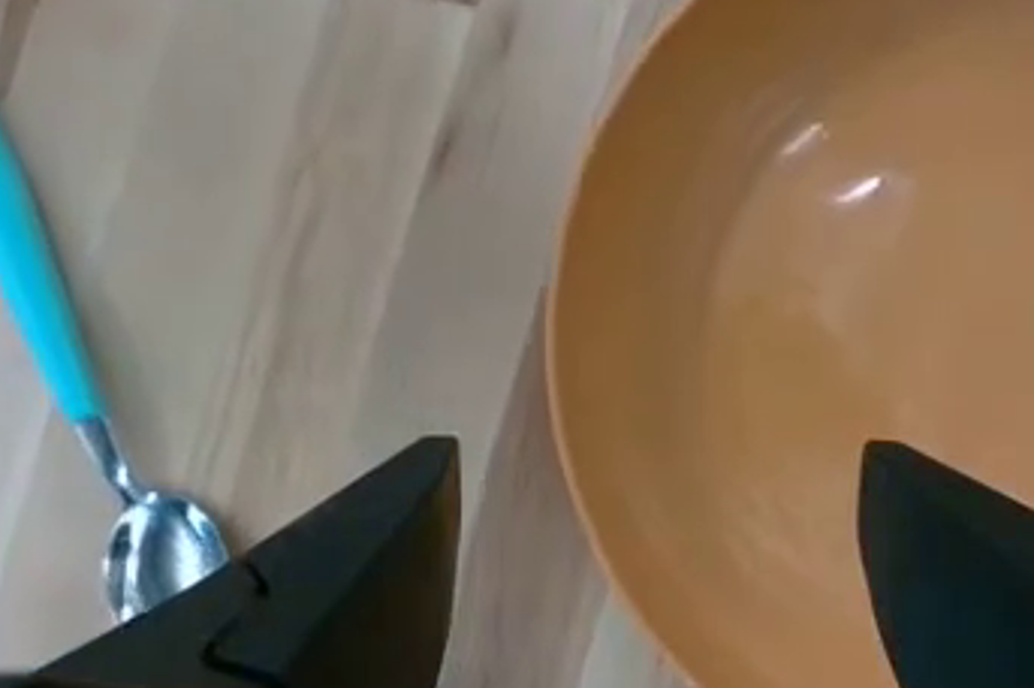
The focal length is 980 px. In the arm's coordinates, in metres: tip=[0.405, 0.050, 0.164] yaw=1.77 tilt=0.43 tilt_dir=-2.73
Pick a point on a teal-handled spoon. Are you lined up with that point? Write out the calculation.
Teal-handled spoon: pixel (43, 342)
Spot straight below the gripper: (686, 432)
Offset right in the image ~ -0.189 m
Offset up in the image ~ 0.026 m
Image right, in the arm's axes = (cos(yaw), sin(yaw)) = (cos(1.77), sin(1.77)) = (-0.198, 0.980)
Image up, in the arm's axes = (-sin(yaw), cos(yaw)) = (-0.980, -0.198)
Move = offset right * image right + offset up * image up = -0.189 * (-0.198, 0.980) + 0.026 * (-0.980, -0.198) = (0.012, -0.190) m
Goal = tip + move = (0.405, 0.050) + (0.012, -0.190) = (0.417, -0.140) m
Distance to move = sqrt(0.012**2 + (-0.190)**2) = 0.190 m
Lined up (within 0.02 m)? 0.190 >= 0.02, so no
